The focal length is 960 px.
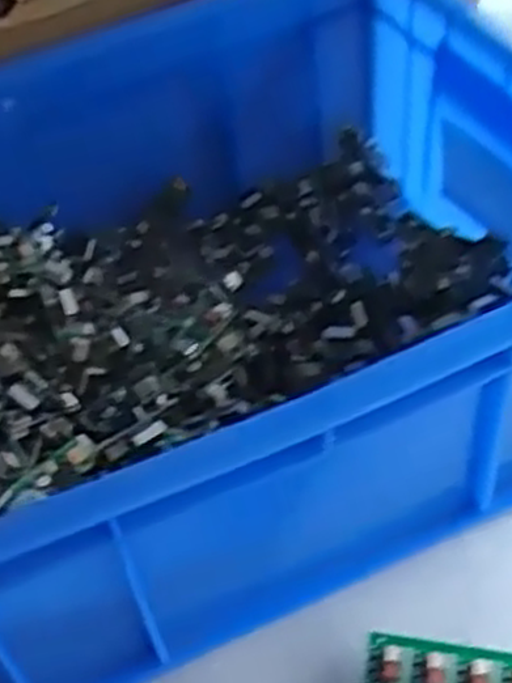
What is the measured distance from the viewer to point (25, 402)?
0.392 m

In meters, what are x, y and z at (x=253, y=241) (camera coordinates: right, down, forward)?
(-0.002, -0.053, 0.524)

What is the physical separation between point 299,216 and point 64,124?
5.39 inches

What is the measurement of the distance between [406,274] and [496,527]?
0.143m

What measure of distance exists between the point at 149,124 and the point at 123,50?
4.1 cm

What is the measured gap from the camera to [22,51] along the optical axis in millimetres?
472

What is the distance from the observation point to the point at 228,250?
0.520 meters

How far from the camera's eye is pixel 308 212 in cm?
53.8

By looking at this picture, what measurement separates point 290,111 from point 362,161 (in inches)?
2.05

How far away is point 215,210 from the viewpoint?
0.542 m

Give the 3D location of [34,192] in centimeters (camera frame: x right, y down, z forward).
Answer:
(-11.4, -7.6, 49.6)

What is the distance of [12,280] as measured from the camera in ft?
1.462

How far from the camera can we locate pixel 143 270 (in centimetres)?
51.1

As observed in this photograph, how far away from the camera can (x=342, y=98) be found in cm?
53.7

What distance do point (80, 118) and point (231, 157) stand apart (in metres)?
0.090

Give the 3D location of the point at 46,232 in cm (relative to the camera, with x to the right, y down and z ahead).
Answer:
(-10.5, -5.4, 48.3)

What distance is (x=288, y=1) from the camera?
48.8 cm

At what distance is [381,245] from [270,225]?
6.2 centimetres
